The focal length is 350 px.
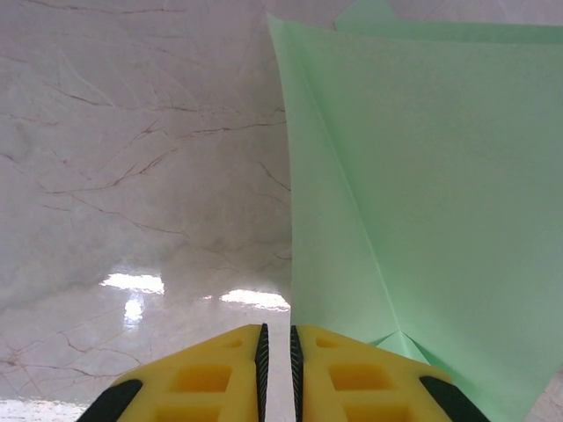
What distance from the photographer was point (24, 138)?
97 millimetres

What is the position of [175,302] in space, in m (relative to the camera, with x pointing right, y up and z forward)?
(-0.034, -0.031, 0.116)

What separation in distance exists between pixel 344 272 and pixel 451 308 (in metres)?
0.051

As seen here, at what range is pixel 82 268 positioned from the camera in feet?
0.356

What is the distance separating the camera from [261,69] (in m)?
0.101

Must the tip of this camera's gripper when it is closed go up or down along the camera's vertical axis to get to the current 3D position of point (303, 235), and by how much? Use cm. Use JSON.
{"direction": "up", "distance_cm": 2.7}

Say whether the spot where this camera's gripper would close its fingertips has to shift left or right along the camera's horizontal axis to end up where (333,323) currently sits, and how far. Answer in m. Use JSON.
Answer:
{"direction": "right", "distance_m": 0.020}

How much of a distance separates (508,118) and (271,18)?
8.5 centimetres

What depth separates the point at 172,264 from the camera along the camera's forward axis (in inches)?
4.43

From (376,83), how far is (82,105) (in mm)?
87

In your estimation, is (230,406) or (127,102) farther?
(127,102)

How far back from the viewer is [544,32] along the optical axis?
0.361 ft

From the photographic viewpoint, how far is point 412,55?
0.105 meters

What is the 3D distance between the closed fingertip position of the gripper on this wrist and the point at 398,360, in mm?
34

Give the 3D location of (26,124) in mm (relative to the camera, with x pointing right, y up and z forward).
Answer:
(-70, 25, 96)

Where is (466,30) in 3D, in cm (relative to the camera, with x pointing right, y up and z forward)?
(5.9, 5.7, 10.6)

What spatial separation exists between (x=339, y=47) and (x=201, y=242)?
74 mm

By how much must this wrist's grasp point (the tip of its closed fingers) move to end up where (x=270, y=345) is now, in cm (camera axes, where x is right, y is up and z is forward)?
(-0.3, -1.4, 3.3)

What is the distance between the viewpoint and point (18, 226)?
10.3 centimetres

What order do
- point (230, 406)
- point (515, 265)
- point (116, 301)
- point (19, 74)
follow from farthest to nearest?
point (515, 265)
point (116, 301)
point (19, 74)
point (230, 406)

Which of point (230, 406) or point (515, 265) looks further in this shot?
point (515, 265)

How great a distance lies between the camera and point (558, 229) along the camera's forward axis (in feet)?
0.430

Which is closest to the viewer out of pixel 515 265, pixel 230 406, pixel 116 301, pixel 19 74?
pixel 230 406

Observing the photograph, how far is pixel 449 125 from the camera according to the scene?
11.4cm

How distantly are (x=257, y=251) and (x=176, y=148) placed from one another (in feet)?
0.137

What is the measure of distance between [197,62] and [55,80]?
0.039 meters
